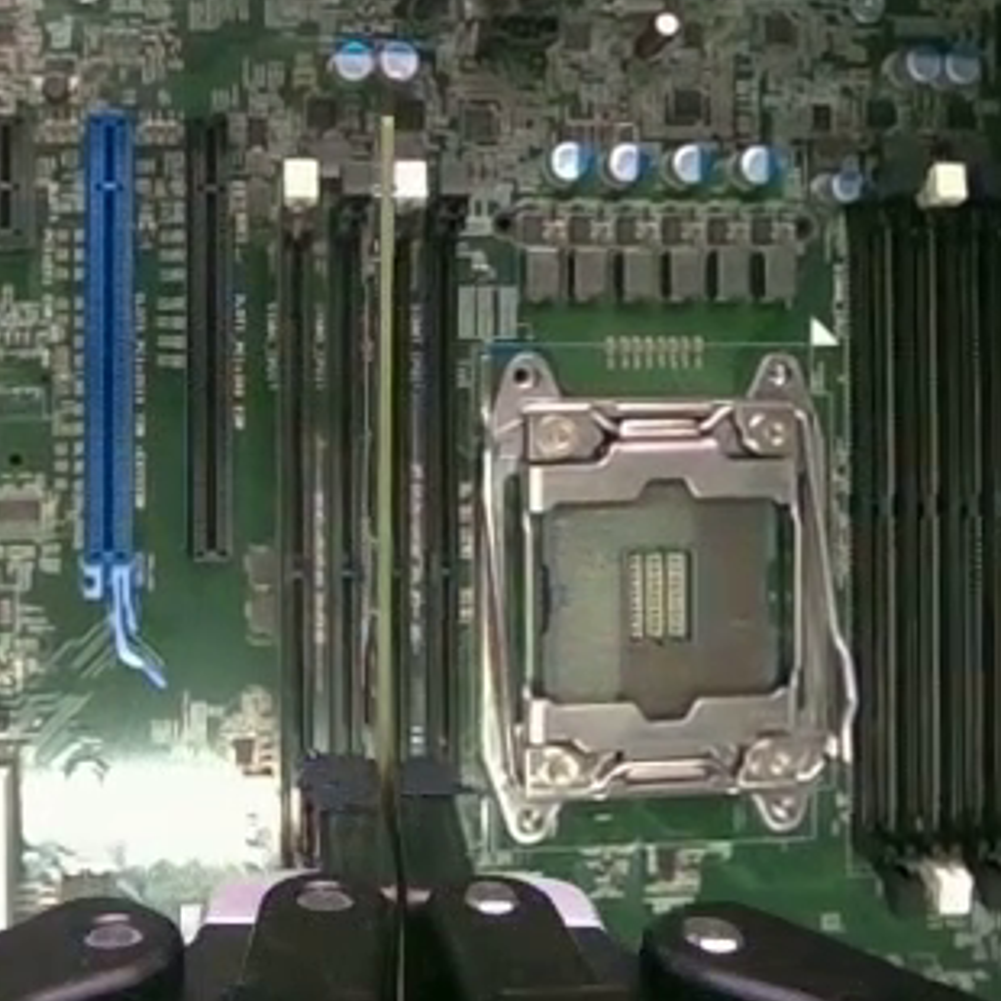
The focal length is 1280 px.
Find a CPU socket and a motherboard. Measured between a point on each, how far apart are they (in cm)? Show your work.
CPU socket: at (657, 608), depth ≈ 27.5 cm
Motherboard: at (146, 366), depth ≈ 26.9 cm
Offset across the image ≈ 12.1 cm
Depth offset = 27.5 − 26.9 = 0.6 cm
Total distance = √(offset across the image² + depth offset²) = √(12.1² + 0.6²) = 12.1 cm
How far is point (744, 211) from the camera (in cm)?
28.1
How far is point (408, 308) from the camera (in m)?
0.272
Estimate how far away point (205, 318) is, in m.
0.268
